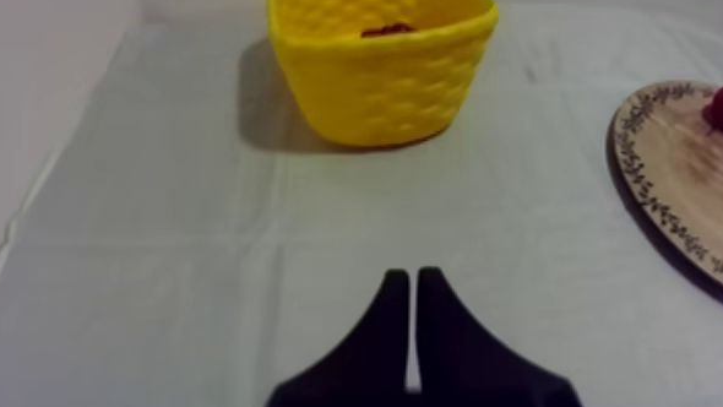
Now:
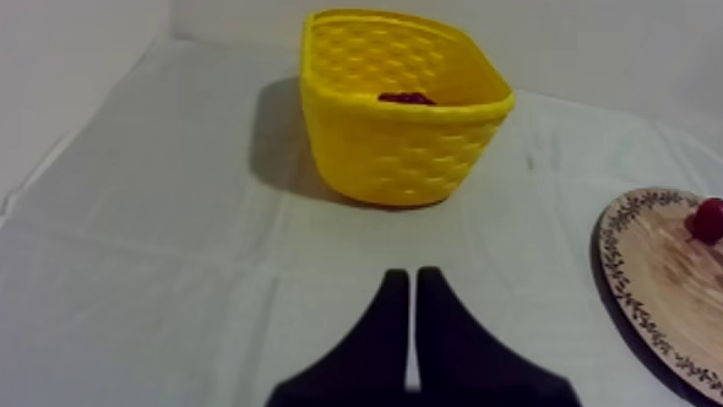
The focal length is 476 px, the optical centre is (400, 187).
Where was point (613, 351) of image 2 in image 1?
[646, 263]
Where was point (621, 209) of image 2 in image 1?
[633, 109]
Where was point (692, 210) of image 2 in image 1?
[708, 100]
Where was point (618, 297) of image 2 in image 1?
[643, 203]
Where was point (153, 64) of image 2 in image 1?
[129, 53]
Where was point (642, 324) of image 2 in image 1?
[673, 229]
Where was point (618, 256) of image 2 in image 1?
[637, 160]
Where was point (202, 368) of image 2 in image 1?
[221, 354]
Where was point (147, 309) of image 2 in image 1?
[158, 304]
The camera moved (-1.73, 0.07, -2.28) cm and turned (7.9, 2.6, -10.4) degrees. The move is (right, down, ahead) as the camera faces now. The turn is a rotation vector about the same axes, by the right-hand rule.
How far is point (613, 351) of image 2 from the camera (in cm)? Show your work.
Same point in image 1: (646, 263)
Lens distortion: too large to triangulate
Estimated depth ≈ 34.6 cm
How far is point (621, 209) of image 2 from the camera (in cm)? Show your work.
Same point in image 1: (633, 109)
Lens distortion: too large to triangulate
Estimated depth ≈ 49.0 cm
